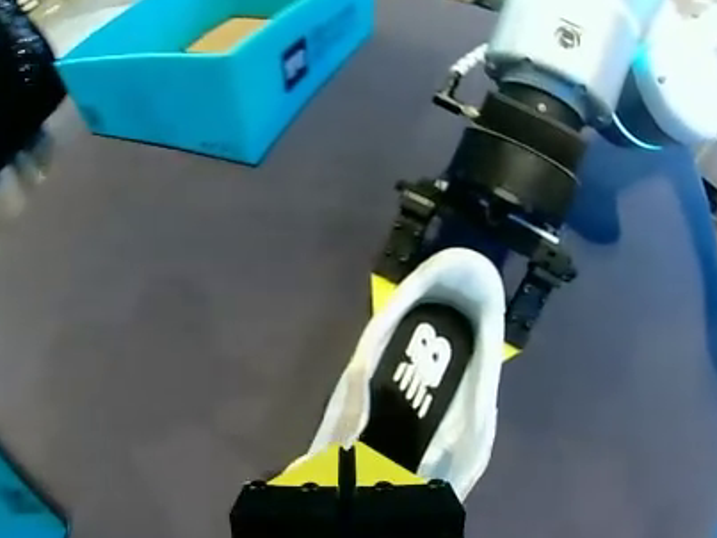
Please tell me the depth of the surface at (278, 367) as seen from the camera.
11.2 in
between the surface at (253, 25) and the surface at (228, 487) which is further from camera
the surface at (253, 25)
i need the depth for the insole at (420, 374)
9.7 in
Could you estimate how far the surface at (406, 332) is from the camera?
10.3 in
What is the distance between the camera and the surface at (290, 139)?
16.2 in
